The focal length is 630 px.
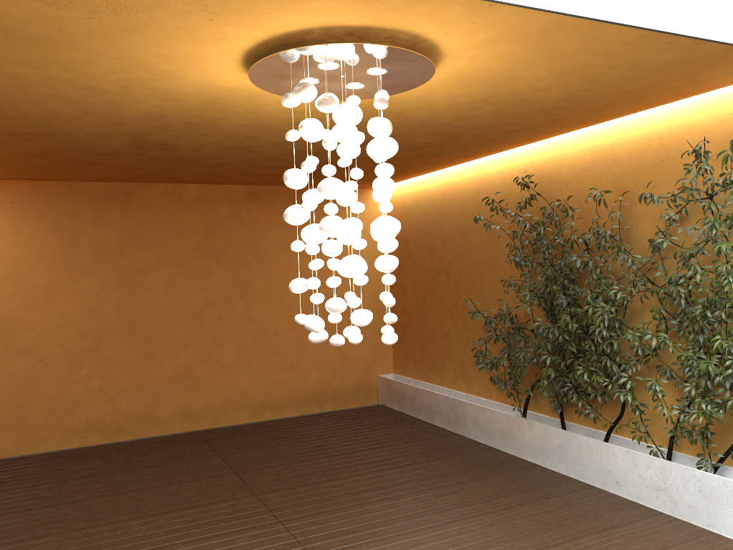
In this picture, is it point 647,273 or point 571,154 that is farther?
point 571,154

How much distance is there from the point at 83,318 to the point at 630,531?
233 inches

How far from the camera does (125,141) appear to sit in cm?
518

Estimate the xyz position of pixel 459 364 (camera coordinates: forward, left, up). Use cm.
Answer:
(743, -109, -105)

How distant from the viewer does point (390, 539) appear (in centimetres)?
438

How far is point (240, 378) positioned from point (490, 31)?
233 inches

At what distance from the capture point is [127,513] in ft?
16.6

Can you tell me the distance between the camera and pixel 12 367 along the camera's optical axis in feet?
22.6

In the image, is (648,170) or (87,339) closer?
(648,170)

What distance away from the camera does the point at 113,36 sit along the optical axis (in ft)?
9.59

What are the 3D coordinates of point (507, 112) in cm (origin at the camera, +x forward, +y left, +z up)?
(471, -104, 120)

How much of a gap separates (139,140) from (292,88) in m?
2.08

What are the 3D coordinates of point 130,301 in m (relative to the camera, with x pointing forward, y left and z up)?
(7.42, 2.76, -0.31)

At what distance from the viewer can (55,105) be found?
404 centimetres

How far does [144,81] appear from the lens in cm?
362

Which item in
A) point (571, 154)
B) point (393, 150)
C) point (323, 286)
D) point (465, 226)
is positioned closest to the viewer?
point (393, 150)

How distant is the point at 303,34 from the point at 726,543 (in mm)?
4060

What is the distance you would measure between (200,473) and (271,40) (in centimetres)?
438

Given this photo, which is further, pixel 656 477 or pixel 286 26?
pixel 656 477

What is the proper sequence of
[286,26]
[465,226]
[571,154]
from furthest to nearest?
[465,226] > [571,154] > [286,26]

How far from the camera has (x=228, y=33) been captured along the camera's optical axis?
9.66 feet

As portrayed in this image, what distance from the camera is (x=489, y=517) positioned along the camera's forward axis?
15.4 ft

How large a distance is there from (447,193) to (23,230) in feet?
15.6
